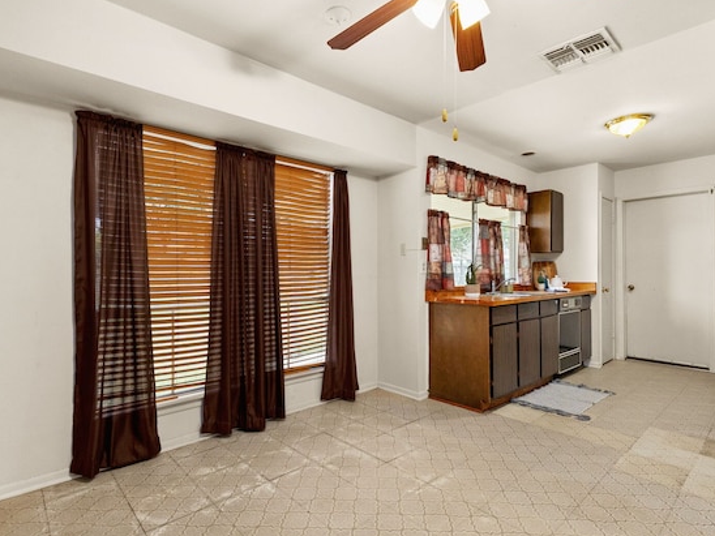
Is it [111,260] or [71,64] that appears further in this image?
[111,260]

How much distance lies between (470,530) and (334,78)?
2727mm

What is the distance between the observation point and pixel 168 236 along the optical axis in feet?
9.09

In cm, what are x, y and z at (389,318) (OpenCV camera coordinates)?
(30, 48, 403)

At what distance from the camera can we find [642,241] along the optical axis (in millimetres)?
5136

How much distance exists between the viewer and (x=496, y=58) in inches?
102

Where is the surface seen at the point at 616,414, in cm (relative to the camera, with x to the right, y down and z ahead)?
(204, 115, 333)

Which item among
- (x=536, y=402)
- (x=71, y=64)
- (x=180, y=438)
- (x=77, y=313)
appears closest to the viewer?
(x=71, y=64)

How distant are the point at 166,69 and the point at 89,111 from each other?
0.54m

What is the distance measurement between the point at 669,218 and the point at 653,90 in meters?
2.57

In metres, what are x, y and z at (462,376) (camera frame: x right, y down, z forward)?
(0.89, 0.91, 3.58)

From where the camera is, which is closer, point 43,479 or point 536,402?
point 43,479

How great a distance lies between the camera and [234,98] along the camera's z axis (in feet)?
8.40

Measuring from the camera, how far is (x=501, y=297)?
12.3ft

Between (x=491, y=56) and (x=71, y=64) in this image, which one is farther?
(x=491, y=56)

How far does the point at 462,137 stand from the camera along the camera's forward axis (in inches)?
161

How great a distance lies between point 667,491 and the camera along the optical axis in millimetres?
2187

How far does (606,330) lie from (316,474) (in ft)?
13.8

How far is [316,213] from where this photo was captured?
3667 millimetres

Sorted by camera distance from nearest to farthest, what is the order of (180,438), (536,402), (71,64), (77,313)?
1. (71,64)
2. (77,313)
3. (180,438)
4. (536,402)

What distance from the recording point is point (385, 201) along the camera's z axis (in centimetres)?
406

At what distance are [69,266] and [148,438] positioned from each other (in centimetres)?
110

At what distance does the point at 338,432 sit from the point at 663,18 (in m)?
3.11
